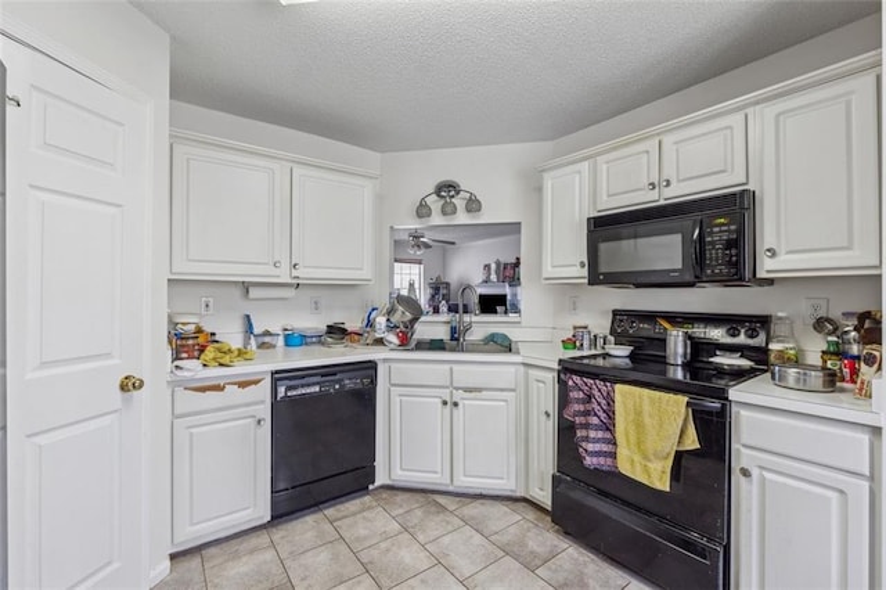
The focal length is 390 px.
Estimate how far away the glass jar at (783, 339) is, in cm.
176.8
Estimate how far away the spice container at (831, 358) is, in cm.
156.0
